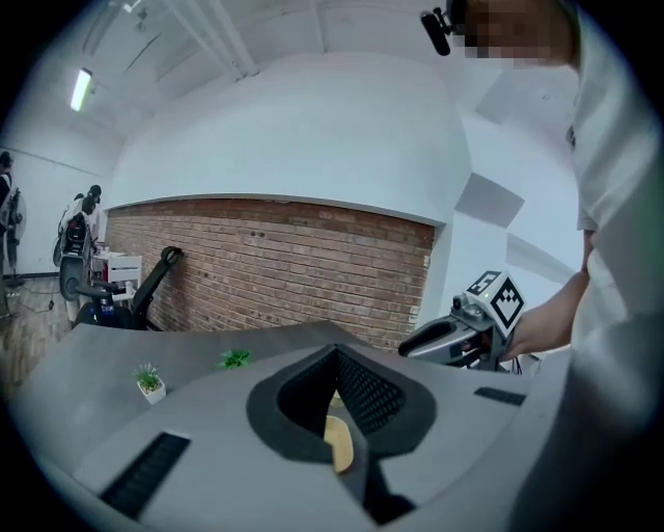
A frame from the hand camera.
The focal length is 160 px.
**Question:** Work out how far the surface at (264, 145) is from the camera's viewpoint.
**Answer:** 32.1 inches.

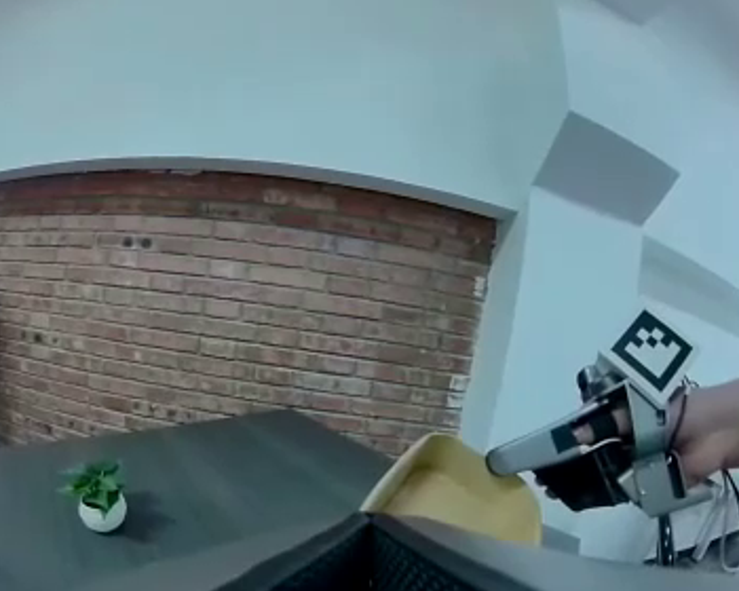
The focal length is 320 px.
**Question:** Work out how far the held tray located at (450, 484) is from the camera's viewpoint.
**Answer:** 9.6 inches.

